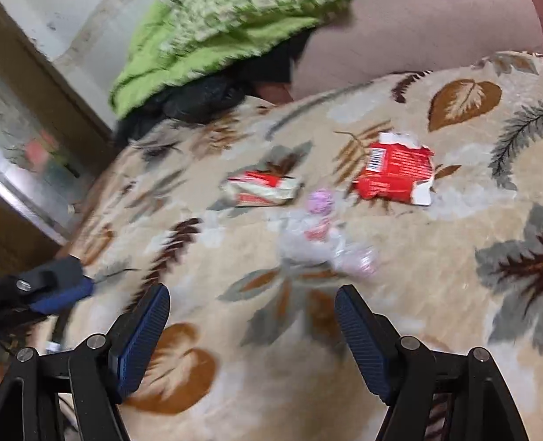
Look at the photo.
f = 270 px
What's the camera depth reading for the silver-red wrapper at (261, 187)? 326 mm
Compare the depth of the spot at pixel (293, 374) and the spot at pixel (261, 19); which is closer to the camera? the spot at pixel (293, 374)
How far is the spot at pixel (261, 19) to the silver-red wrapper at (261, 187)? 366 mm
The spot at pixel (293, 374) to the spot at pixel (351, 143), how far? 295 mm
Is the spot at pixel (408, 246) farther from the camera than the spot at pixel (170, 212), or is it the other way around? the spot at pixel (170, 212)
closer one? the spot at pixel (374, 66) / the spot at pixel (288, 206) the spot at pixel (288, 206)
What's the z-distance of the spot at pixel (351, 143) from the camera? 353 mm
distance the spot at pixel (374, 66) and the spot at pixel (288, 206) 346 mm
